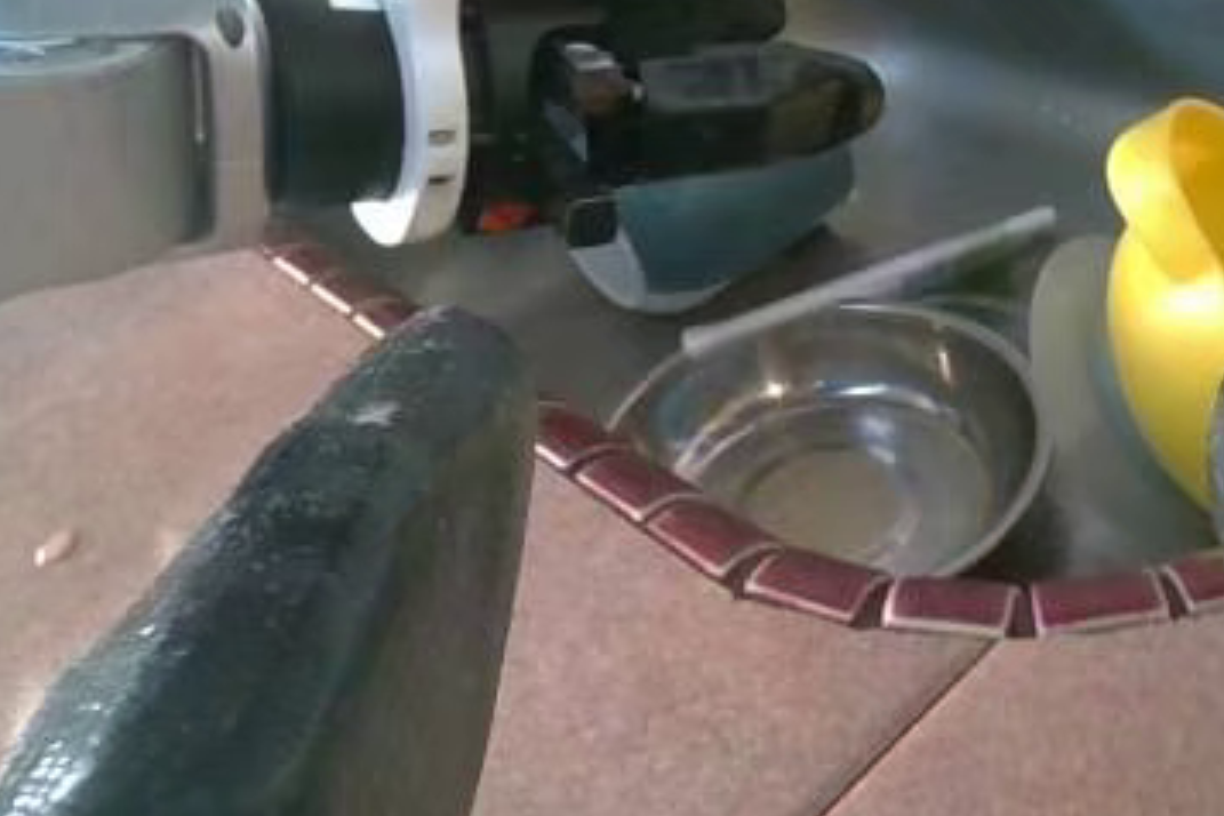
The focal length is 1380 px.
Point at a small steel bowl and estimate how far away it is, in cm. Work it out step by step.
Pixel: (869, 430)
Edge pixels: (656, 368), (1039, 477)
Apparent size = sqrt((1039 - 656)^2 + (477 - 368)^2) = 398 px
Physical size ≈ 13.1 cm
Depth = focal length * physical size / apparent size = 1380 * 13.1 / 398 = 45.4 cm
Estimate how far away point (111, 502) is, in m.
0.260
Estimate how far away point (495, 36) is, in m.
0.263
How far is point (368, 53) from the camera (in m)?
0.253
